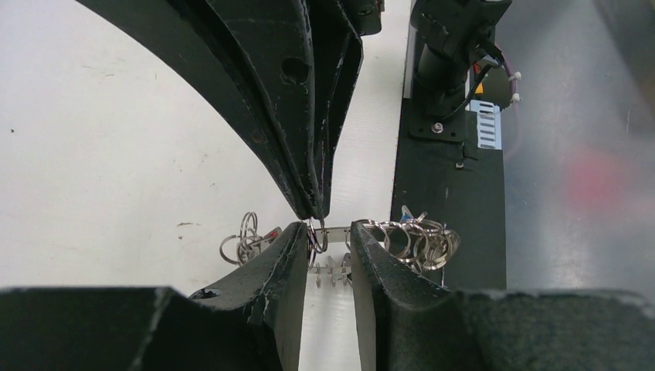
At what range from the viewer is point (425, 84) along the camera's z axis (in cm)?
43.3

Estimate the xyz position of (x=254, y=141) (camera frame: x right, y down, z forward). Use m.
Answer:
(-0.028, -0.017, 0.120)

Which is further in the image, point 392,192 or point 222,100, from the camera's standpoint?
point 392,192

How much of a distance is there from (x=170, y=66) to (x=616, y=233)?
467mm

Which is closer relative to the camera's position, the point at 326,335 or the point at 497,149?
the point at 326,335

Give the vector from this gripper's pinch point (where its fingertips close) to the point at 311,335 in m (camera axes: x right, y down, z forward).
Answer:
(-0.019, 0.129, 0.189)

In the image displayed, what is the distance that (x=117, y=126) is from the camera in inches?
17.00

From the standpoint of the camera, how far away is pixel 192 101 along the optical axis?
44.6cm

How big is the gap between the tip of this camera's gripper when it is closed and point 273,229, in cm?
23.9

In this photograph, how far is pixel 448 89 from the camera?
1.390 ft

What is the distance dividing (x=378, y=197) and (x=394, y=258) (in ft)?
0.97

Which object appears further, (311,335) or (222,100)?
(311,335)

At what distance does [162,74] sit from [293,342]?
1.544 ft

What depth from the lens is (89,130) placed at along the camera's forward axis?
0.43 metres

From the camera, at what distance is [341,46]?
127 mm

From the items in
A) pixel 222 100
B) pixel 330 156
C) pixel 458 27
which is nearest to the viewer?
pixel 222 100

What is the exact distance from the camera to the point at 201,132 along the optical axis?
0.43 m

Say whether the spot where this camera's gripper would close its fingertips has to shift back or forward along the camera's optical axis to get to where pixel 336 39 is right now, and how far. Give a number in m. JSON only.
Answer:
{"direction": "back", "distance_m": 0.023}

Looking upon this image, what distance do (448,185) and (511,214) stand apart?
0.255 feet

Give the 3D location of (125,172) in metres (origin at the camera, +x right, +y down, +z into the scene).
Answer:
(-0.254, -0.020, 0.409)

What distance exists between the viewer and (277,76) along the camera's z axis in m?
0.10

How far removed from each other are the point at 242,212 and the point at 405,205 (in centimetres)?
18.9

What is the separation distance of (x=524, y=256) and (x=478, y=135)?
0.15 metres

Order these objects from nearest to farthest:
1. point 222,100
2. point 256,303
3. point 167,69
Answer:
point 256,303, point 222,100, point 167,69

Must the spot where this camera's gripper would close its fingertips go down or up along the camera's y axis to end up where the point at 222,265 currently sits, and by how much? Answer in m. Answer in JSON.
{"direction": "down", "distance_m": 0.065}

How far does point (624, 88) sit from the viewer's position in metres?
0.45

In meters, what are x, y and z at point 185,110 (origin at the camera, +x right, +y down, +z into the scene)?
(-0.194, -0.104, 0.442)
